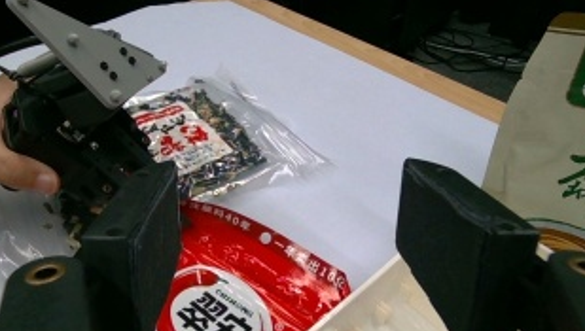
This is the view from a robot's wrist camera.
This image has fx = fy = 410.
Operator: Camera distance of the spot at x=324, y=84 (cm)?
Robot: Approximately 48.1 cm.
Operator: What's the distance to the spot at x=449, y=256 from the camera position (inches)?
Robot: Estimated at 3.2 in.
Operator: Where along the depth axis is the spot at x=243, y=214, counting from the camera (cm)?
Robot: Approximately 33.4 cm.
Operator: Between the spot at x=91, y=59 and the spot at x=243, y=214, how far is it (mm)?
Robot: About 171 mm apart.
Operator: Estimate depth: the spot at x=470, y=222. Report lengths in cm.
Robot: Somewhere near 7.5 cm.
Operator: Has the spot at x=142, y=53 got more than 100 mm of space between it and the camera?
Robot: Yes.
